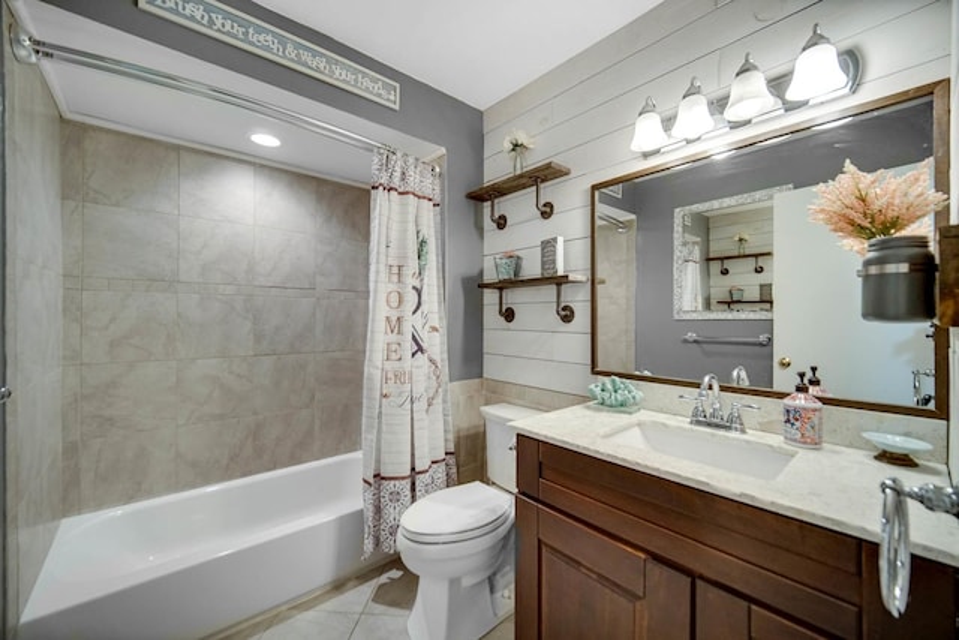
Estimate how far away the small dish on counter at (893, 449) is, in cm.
96.2
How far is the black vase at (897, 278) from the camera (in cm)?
73.2
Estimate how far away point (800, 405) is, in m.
1.083
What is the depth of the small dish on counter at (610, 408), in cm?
148.4
